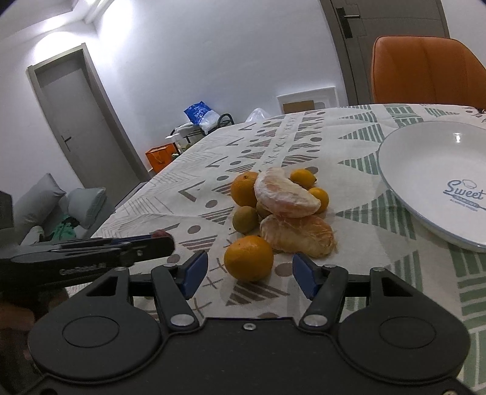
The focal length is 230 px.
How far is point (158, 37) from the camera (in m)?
1.608
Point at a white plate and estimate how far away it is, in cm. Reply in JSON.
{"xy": [432, 165], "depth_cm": 19.2}
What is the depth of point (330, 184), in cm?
24.1
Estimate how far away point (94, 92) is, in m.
2.015
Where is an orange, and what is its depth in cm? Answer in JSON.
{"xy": [248, 258], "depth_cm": 16.5}
